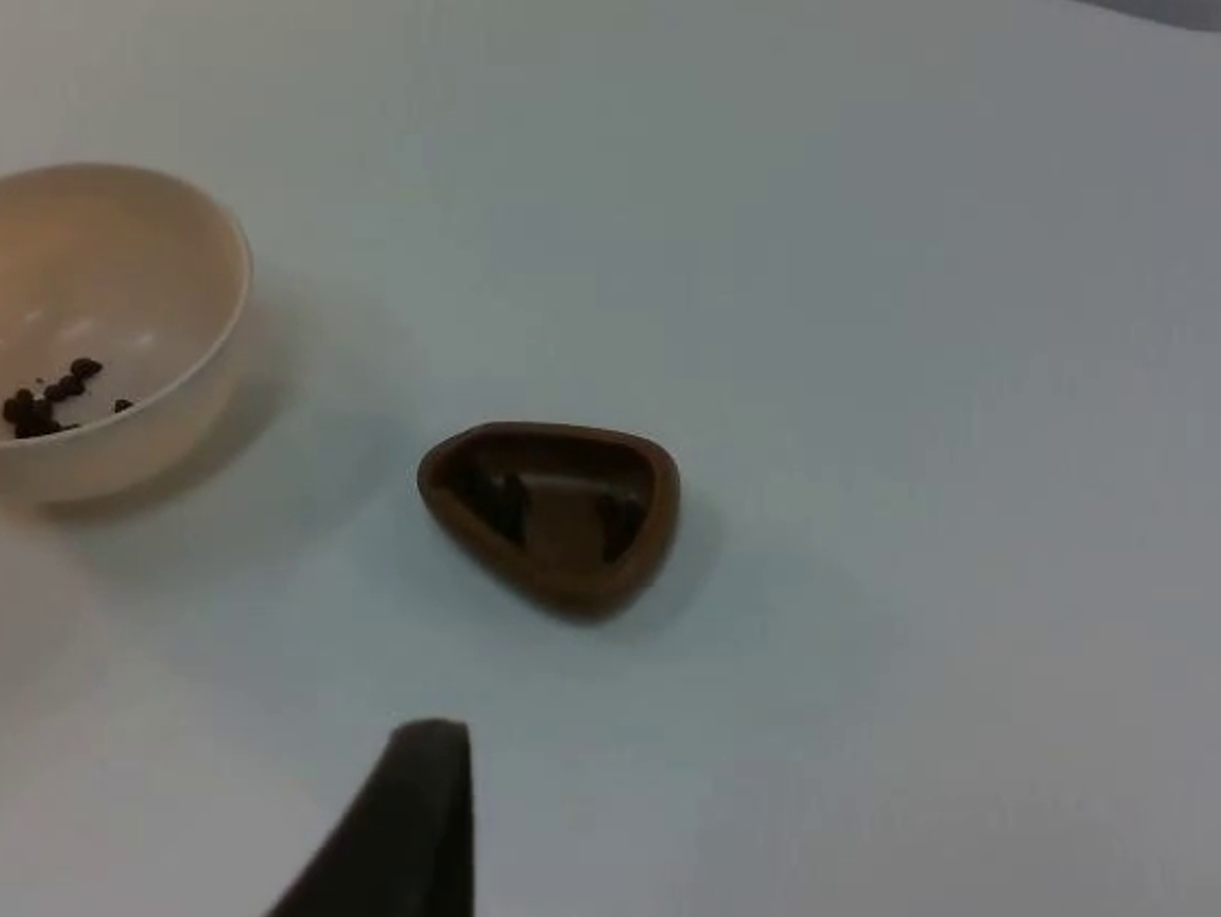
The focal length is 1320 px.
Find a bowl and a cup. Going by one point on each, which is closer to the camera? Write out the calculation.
Bowl: at (51, 274), depth ≈ 53.4 cm
Cup: at (557, 583), depth ≈ 43.9 cm
Compare the depths: 43.9 < 53.4
Closer: cup
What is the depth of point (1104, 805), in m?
0.41
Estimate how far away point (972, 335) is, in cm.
53.9
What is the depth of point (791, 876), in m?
0.39
